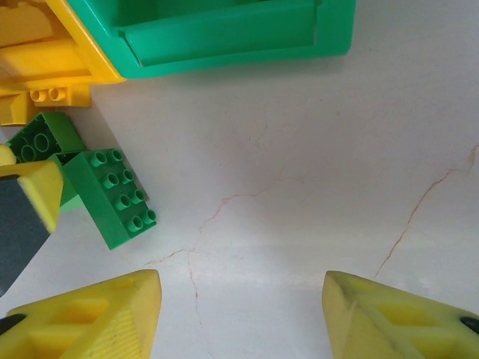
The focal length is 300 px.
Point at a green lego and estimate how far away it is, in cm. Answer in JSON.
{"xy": [102, 181], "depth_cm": 18.5}
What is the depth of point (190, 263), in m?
0.211
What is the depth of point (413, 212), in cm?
16.3
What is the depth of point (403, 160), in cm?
16.0
